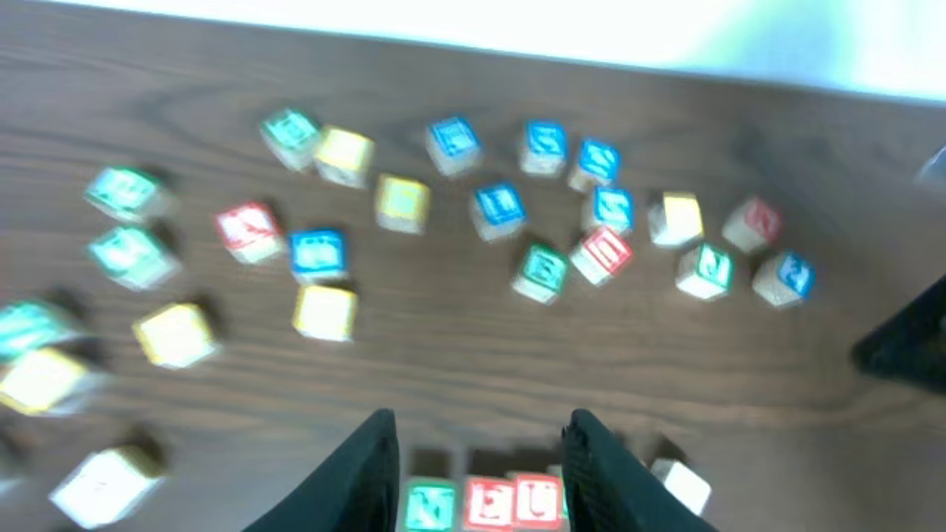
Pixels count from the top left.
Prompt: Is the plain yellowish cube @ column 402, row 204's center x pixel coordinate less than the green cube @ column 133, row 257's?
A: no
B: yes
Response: A

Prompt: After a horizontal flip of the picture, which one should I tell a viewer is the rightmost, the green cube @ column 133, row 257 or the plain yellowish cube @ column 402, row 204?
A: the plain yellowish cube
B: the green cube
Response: B

